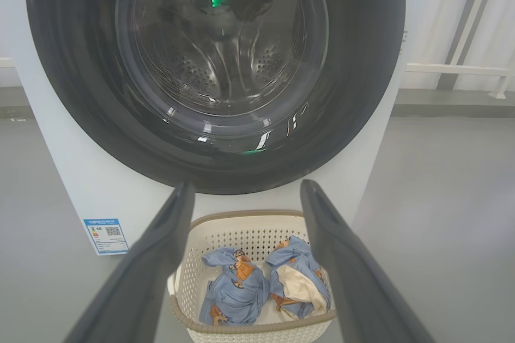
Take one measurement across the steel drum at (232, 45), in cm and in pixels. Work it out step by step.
Real size ≈ 29.8 cm
Opposite edges: (119, 45), (326, 45)
Size in pixels = 326 - 119 = 207 px
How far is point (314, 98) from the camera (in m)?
0.431
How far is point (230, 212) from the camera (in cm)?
56.0
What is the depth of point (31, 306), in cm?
50.6
